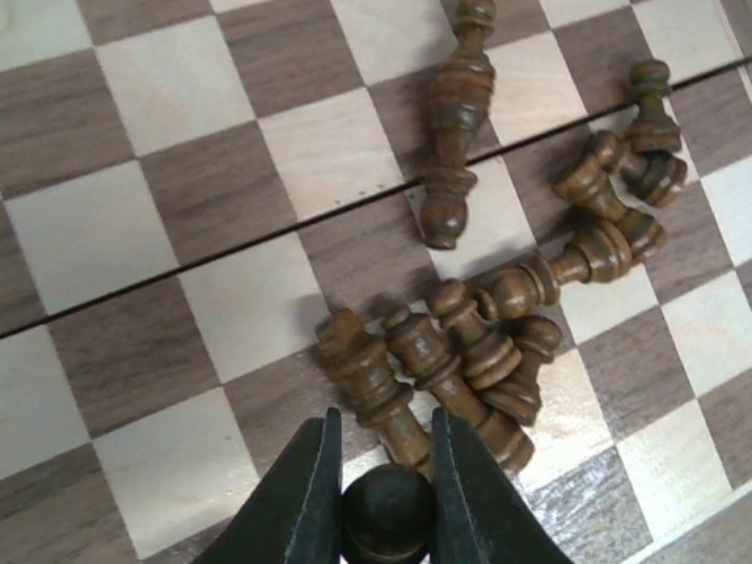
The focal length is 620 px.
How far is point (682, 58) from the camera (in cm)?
19.3
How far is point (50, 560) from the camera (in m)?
0.133
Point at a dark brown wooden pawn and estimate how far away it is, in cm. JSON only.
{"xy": [353, 356], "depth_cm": 14.2}
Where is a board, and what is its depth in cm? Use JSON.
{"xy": [148, 129], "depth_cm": 14.9}
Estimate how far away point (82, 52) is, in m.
0.147
